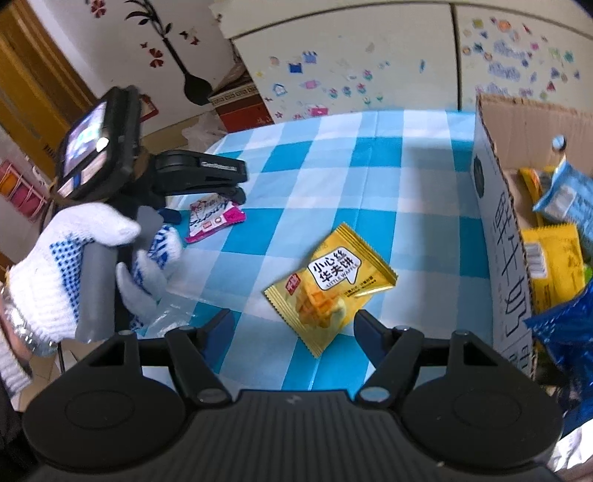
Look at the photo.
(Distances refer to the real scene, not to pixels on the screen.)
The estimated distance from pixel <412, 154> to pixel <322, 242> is 14.4 centimeters.
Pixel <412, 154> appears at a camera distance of 25.8 centimeters.
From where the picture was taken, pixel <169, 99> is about 92.3 centimeters away.
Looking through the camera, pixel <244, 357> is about 20.3 centimeters away.
